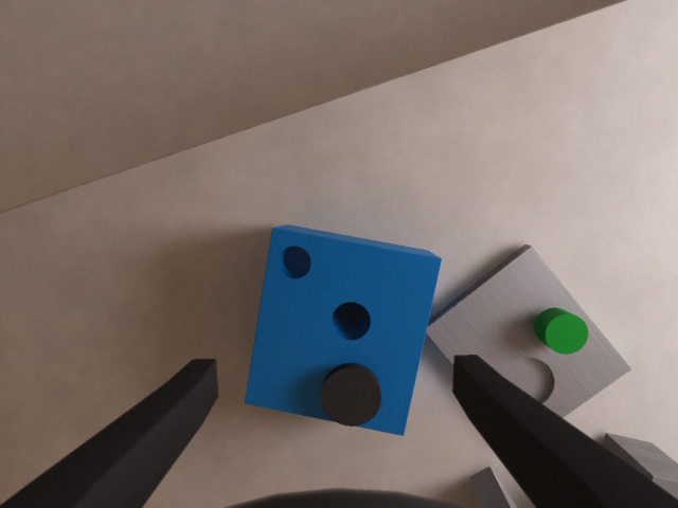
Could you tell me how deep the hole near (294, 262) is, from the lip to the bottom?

approximately 0.7 inches

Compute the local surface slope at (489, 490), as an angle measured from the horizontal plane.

approximately 90 degrees

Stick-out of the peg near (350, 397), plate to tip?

approximately 0.4 inches

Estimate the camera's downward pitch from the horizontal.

approximately 83 degrees

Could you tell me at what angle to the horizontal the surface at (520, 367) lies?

approximately 0 degrees

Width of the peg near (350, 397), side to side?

approximately 1.6 inches

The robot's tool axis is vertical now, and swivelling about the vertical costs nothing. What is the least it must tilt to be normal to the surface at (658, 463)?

approximately 90 degrees

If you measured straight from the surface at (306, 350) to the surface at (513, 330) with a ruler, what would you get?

approximately 6.4 inches

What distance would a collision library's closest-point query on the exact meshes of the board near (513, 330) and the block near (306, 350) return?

approximately 0.3 inches

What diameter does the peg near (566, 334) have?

approximately 1.2 inches

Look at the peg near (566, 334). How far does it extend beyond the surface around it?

approximately 0.7 inches

